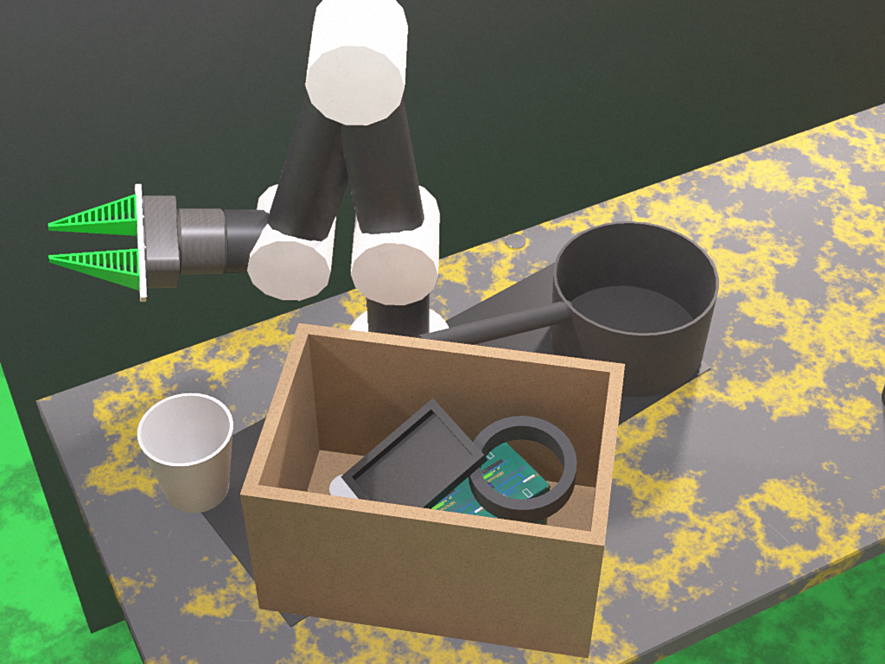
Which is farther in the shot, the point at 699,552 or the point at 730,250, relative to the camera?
the point at 730,250

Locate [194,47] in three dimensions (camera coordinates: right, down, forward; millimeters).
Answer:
(-281, -323, 1591)

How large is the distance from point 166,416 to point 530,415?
1.140 feet

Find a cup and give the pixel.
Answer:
(188, 441)

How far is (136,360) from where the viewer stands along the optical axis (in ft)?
6.134

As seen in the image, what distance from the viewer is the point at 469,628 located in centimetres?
123.6

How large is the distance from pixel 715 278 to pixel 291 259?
434 millimetres

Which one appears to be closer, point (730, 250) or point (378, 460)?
point (378, 460)

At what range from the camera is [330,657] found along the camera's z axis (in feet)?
4.070

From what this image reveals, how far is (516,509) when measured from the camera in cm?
122.0

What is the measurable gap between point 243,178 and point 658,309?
558 mm

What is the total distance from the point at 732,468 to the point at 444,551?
14.56 inches

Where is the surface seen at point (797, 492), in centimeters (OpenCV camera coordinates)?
(34.7, 15.7, 136.8)

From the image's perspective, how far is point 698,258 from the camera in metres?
1.477

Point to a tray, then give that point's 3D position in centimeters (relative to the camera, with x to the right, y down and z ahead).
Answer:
[417, 462], at (-2.3, 11.7, 126.3)

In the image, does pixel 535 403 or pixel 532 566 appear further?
pixel 535 403

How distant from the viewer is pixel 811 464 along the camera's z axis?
139.2 cm

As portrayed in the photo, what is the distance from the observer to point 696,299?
150.7 cm

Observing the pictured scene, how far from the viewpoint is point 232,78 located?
1.643m
